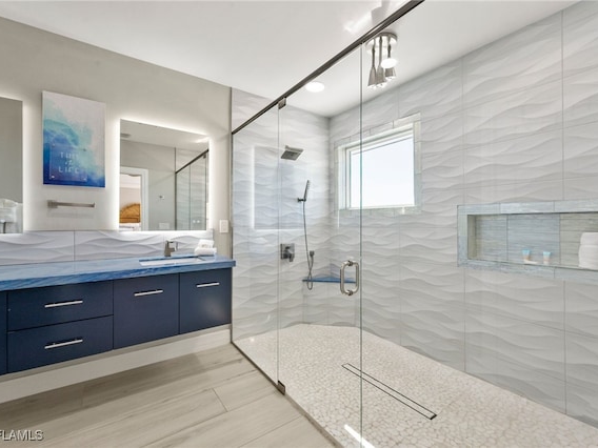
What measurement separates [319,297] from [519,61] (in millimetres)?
2160

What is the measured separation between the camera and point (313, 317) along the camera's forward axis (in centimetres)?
224

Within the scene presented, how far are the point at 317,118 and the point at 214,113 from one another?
46.6 inches

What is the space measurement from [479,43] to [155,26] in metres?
2.33

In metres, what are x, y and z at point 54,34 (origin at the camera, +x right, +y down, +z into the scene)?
(-1.81, -1.41, 2.09)

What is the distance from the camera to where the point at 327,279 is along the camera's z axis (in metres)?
2.09

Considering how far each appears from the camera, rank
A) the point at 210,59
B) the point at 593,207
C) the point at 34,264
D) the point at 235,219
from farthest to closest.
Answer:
the point at 235,219 > the point at 210,59 > the point at 34,264 > the point at 593,207

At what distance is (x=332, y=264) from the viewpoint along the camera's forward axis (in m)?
2.05

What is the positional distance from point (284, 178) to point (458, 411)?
204cm

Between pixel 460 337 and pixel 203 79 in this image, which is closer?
pixel 460 337

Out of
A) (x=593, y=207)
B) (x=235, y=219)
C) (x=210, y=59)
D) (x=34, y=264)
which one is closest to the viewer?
(x=593, y=207)

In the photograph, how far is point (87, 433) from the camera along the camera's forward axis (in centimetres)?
157

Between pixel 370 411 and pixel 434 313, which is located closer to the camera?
pixel 370 411

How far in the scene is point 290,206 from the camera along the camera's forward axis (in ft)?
7.43

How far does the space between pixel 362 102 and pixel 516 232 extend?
4.74ft

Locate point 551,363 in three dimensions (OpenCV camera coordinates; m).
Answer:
(1.60, 0.88, 1.69)

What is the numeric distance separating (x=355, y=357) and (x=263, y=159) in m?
1.84

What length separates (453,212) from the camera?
85.5 inches

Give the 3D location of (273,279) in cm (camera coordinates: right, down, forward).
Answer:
(-22, 49, 246)

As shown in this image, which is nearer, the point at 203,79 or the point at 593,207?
the point at 593,207

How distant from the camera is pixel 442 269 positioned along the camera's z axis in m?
2.22

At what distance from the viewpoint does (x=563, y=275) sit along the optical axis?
1678 mm

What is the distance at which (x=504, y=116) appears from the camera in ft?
6.14
